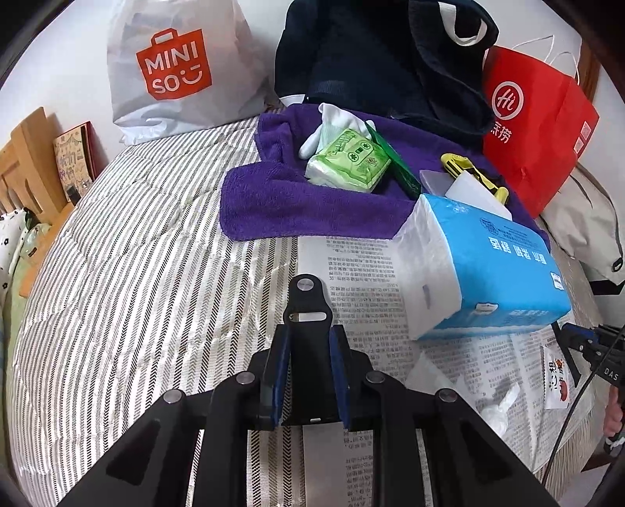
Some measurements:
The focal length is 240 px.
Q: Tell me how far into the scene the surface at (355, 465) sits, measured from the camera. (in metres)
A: Looks like 0.093 metres.
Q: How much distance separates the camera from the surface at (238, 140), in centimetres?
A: The camera is 26.7 centimetres from the surface at (238, 140).
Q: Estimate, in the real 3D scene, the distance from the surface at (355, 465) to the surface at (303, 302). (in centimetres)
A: Just about 9.8 centimetres.
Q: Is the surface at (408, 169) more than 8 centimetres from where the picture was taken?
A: Yep.
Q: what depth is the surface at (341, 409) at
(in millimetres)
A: 75 millimetres, roughly.
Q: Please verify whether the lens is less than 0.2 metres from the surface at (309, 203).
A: Yep.
